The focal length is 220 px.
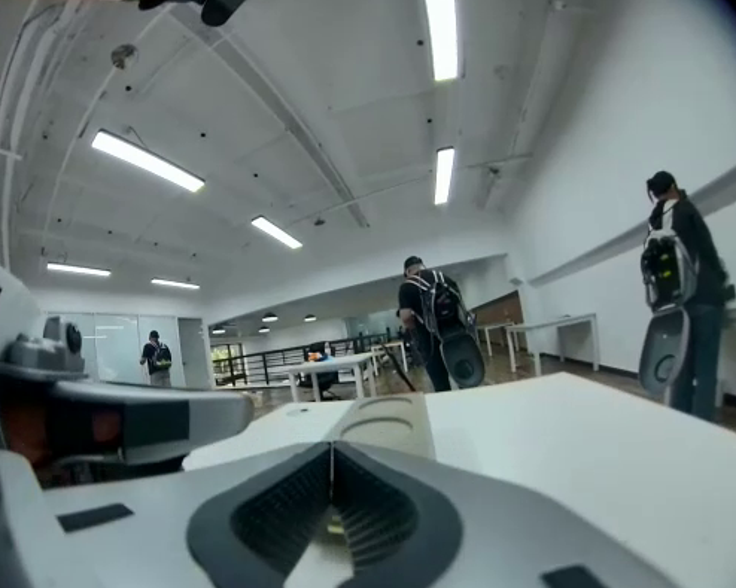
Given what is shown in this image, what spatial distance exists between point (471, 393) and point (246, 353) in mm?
5734

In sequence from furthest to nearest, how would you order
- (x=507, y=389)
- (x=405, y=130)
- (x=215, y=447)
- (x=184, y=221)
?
(x=184, y=221) > (x=405, y=130) > (x=507, y=389) > (x=215, y=447)

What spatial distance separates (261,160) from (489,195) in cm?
366.0

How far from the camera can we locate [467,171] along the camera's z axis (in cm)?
338.0

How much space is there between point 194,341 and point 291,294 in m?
2.993

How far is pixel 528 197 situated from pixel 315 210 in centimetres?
359.2

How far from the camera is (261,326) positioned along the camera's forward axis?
518.0 centimetres

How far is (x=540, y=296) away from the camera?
11.518 feet

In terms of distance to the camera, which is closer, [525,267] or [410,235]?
[525,267]

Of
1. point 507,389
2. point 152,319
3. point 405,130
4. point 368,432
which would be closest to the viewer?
point 368,432

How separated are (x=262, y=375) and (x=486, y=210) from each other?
6.113 metres

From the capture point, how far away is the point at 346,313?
5.219 m

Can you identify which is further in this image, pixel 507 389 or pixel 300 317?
pixel 300 317

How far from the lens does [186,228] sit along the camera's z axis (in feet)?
11.245

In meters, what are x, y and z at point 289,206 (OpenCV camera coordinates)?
(-1.355, -1.614, 3.829)

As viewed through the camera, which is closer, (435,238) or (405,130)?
(405,130)

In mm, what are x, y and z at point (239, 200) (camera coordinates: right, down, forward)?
(-2061, -1627, 3291)

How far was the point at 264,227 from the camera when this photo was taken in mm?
3011

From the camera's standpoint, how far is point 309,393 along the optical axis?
3.424 m

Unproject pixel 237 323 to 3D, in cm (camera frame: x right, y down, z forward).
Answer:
(-335.4, 70.0, 516.7)

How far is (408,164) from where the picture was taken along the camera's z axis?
3285 millimetres

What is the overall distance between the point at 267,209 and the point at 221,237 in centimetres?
131.5

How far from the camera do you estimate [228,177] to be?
278.1cm
